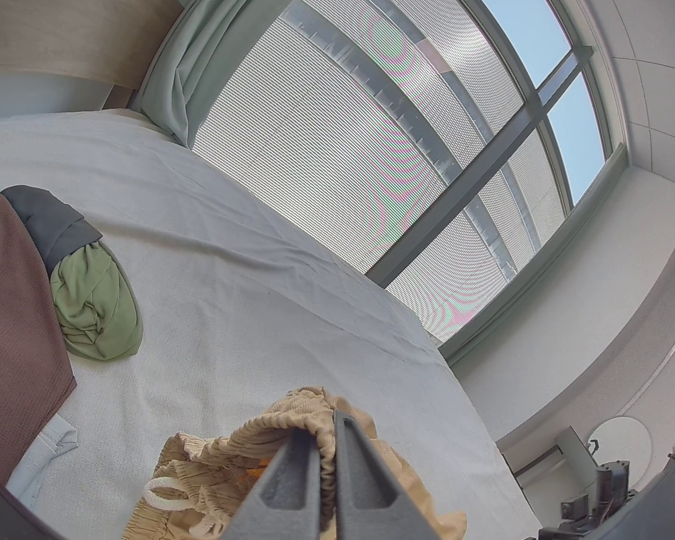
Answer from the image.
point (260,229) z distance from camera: 768 mm
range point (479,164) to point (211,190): 1490 mm
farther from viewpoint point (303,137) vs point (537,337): Point (537,337)
